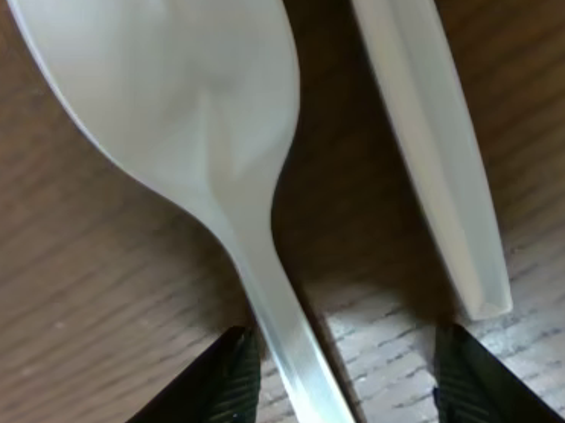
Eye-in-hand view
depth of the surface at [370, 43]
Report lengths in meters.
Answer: 0.074 m
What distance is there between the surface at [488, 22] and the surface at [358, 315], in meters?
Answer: 0.058 m
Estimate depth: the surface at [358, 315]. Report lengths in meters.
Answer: 0.096 m
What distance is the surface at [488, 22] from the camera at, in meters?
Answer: 0.073 m
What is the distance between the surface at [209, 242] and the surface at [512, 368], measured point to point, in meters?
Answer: 0.064 m
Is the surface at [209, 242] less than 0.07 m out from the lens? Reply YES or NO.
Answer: NO
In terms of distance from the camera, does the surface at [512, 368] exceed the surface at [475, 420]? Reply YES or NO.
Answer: YES
